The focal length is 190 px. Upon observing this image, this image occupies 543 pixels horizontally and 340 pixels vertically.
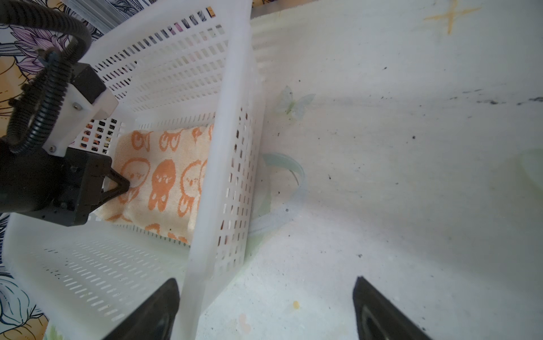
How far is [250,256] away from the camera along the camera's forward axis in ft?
0.654

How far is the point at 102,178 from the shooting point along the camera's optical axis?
0.674 ft

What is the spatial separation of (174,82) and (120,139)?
0.131 m

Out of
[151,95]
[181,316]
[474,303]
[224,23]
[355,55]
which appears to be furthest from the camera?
[151,95]

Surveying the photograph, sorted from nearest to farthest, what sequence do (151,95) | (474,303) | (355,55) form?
(474,303) < (355,55) < (151,95)

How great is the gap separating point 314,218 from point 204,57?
0.198 metres

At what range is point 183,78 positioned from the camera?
0.804ft

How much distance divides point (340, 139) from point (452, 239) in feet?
0.351

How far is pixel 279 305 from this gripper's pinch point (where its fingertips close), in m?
0.101

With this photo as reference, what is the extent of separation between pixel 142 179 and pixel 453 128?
338mm

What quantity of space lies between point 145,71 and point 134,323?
27.7cm

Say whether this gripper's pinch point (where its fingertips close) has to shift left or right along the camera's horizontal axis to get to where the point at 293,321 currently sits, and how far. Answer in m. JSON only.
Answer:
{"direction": "right", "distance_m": 0.025}

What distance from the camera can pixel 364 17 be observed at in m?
0.196

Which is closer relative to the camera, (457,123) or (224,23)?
(457,123)

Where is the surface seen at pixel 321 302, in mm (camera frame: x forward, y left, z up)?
(161, -47, -96)

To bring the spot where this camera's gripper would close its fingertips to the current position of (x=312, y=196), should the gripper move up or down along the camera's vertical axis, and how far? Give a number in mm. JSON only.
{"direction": "up", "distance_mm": 36}

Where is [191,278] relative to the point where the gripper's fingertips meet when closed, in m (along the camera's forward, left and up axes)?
(0.005, 0.038, 0.002)

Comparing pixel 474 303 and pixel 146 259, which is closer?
pixel 474 303

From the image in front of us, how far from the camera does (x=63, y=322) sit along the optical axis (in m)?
0.142

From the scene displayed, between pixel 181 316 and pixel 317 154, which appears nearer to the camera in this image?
pixel 181 316

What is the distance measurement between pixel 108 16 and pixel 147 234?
0.435m

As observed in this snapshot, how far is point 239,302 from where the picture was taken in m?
0.195

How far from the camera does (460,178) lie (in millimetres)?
137

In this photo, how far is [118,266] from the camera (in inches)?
8.08

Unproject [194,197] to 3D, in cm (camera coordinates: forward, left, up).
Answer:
(21.9, 8.3, -1.9)

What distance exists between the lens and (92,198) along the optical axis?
198 mm

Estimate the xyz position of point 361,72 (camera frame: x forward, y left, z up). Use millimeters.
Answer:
(185, -93, 97)
